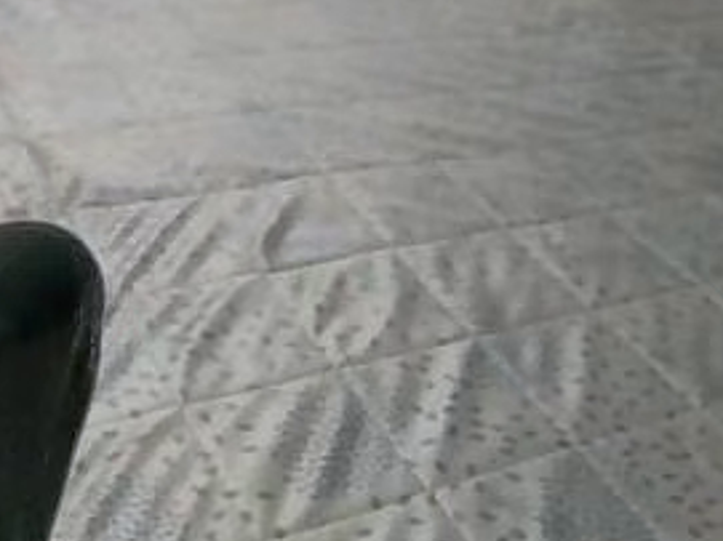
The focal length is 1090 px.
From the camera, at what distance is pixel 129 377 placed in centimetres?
60.3

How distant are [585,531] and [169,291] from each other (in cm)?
28.3

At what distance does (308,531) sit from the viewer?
0.538 m

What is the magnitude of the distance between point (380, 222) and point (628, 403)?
21.5 cm

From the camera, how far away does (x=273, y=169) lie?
0.789m

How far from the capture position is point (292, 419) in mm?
595

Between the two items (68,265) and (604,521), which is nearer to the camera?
(68,265)

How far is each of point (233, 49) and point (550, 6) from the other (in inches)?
14.66

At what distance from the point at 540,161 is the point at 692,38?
357mm

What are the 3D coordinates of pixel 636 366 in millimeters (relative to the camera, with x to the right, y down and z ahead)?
(172, 60, 677)

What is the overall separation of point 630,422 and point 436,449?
0.125 metres

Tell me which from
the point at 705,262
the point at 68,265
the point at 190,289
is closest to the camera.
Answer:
the point at 68,265

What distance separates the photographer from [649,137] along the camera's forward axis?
3.037ft

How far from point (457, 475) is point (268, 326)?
0.149 m

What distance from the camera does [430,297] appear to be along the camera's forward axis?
0.700 m

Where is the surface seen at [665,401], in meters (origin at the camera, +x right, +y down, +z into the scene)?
(0.184, 0.079, 0.656)

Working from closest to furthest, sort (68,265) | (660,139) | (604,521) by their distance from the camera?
1. (68,265)
2. (604,521)
3. (660,139)

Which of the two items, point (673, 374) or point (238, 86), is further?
point (238, 86)

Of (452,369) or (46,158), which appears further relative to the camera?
(46,158)

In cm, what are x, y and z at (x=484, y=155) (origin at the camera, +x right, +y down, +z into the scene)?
(9.7, -9.1, 85.5)

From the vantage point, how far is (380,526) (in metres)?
0.546

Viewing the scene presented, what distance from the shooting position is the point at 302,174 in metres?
0.792

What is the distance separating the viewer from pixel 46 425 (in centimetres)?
8.9
